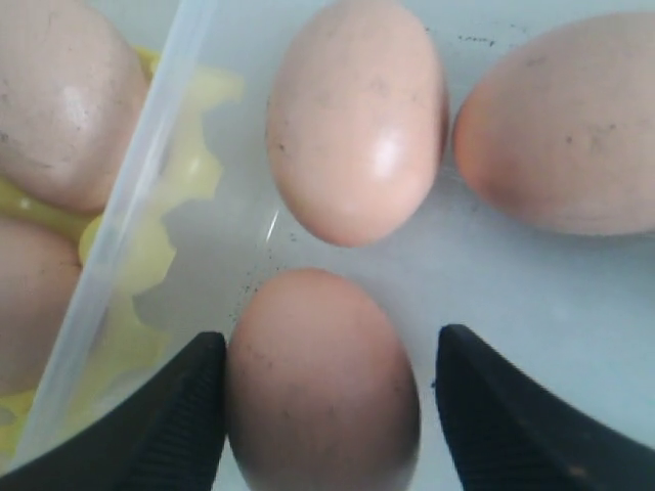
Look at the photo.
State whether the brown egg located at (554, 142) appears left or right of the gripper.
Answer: Hmm, right.
